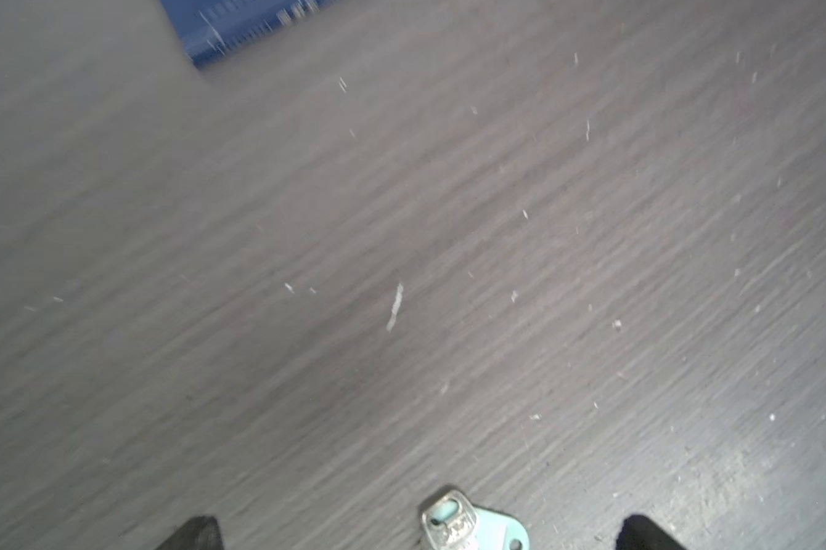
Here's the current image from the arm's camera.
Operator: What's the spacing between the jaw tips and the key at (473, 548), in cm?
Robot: approx. 11.7 centimeters
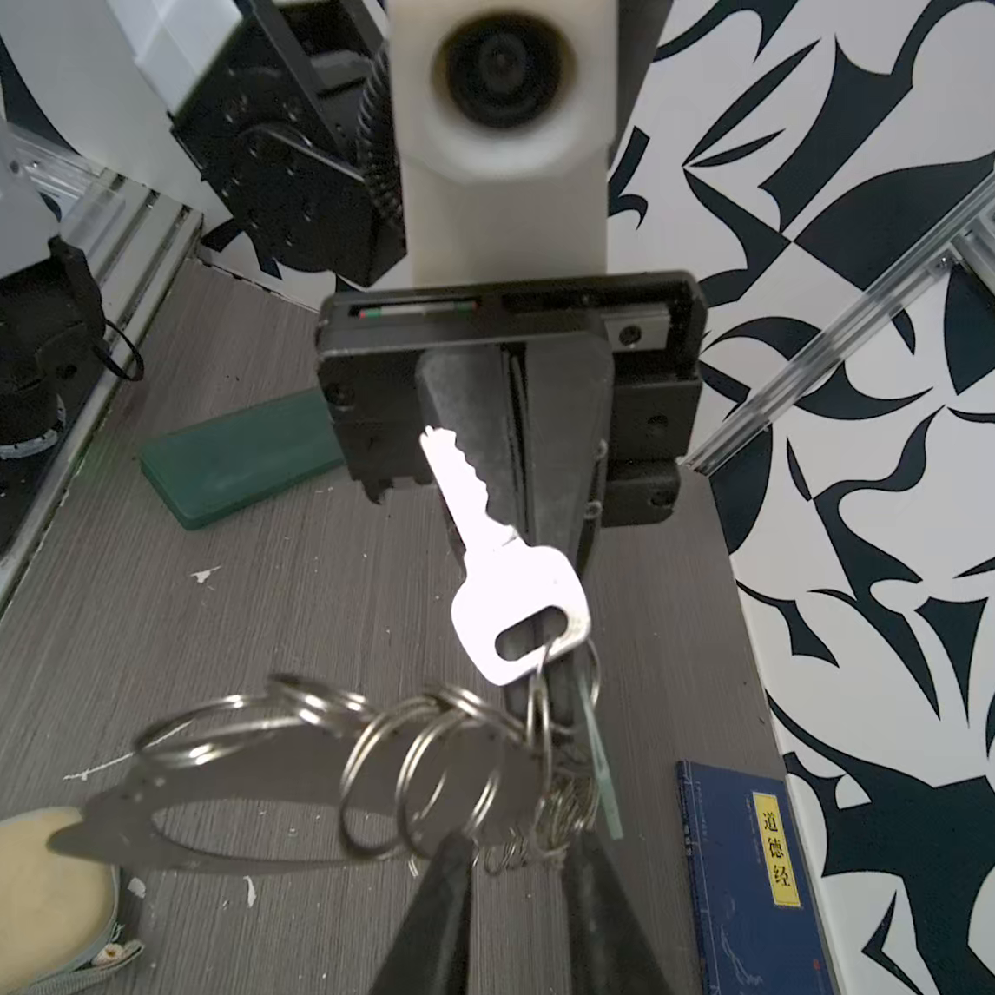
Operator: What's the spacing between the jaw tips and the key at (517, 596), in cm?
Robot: approx. 4.1 centimeters
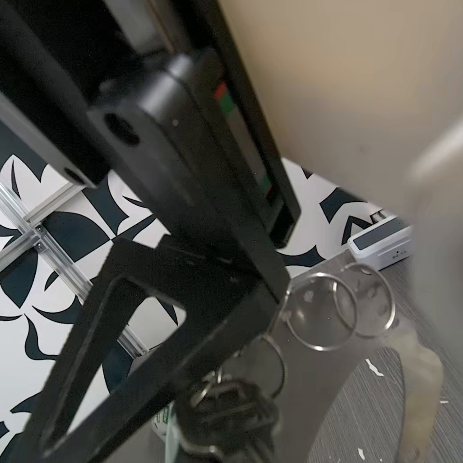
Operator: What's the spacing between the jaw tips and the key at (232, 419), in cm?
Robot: approx. 2.0 centimeters
